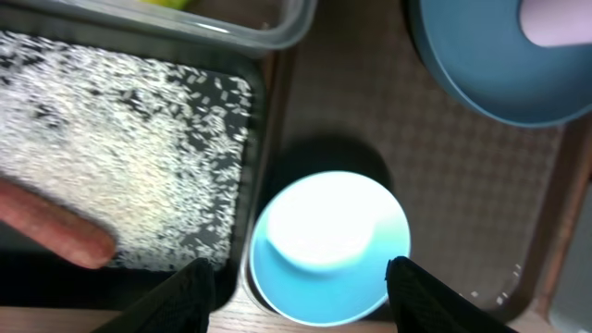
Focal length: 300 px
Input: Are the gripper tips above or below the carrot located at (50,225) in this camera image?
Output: Below
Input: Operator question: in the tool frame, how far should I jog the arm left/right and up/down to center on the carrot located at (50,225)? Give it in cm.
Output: 17.1 cm left, then 5.4 cm down
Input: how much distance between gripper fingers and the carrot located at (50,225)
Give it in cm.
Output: 20.3 cm
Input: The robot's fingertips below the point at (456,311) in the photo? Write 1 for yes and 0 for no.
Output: 0
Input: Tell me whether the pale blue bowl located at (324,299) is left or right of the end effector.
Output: Right
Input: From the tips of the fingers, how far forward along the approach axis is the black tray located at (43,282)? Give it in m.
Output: 0.088 m
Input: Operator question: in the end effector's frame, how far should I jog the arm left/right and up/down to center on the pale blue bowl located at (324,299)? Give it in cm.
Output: 2.2 cm right, then 13.3 cm down
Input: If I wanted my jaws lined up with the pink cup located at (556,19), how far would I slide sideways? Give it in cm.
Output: 19.9 cm right
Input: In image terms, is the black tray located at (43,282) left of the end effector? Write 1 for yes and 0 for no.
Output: 1
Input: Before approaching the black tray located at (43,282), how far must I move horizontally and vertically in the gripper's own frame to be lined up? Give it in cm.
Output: 18.7 cm left, then 10.1 cm down
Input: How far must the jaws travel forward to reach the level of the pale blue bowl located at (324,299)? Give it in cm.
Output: 10.2 cm
